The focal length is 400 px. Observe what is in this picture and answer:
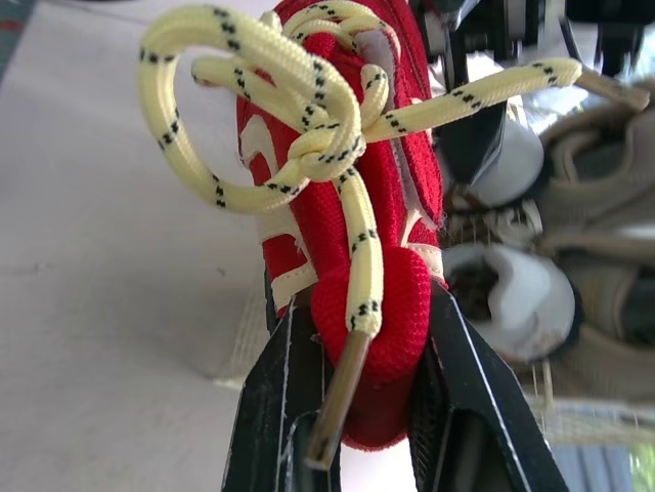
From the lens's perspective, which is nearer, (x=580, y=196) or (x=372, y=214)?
(x=372, y=214)

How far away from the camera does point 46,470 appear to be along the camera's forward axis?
0.236 meters

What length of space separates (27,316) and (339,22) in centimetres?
27.6

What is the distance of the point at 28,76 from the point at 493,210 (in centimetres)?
35.6

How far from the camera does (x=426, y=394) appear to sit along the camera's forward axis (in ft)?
0.200

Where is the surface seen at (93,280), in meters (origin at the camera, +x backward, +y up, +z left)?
(-0.283, -0.024, 0.165)

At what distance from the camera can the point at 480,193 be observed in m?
0.258

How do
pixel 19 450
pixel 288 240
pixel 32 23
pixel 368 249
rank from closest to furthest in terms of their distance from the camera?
pixel 368 249, pixel 288 240, pixel 19 450, pixel 32 23

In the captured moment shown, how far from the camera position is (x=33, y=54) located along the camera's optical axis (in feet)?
1.024

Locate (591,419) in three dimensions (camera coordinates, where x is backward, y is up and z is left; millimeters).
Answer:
(-229, -100, -153)

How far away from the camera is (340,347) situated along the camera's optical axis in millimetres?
61

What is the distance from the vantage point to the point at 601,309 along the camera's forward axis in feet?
0.702

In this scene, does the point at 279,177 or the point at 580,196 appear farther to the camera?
the point at 580,196

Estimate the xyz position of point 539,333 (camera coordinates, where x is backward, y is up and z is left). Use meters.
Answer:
(-0.204, -0.044, -0.109)

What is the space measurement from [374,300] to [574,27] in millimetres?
211

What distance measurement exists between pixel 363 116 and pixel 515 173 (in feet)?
0.693

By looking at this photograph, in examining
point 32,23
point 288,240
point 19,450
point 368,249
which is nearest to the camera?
point 368,249

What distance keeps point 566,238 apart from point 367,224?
20.9 centimetres

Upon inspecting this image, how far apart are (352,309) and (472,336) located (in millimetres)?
21

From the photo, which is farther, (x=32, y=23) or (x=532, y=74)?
(x=32, y=23)

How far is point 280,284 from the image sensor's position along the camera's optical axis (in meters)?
0.091

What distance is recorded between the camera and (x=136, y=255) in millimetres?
304

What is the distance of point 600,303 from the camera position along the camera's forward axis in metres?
0.215
